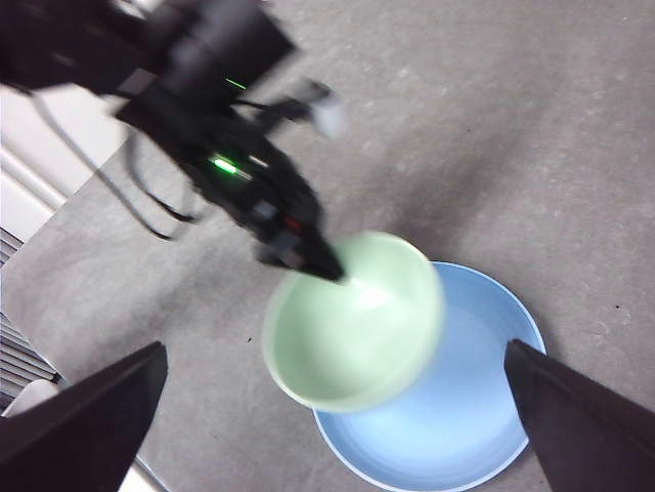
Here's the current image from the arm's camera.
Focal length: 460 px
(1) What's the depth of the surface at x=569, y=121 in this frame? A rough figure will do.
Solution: 51 cm
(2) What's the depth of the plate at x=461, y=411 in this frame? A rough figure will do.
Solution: 38 cm
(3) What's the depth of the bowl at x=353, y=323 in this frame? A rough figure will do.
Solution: 37 cm
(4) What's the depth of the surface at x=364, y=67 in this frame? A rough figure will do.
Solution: 70 cm
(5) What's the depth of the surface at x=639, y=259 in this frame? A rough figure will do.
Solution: 40 cm
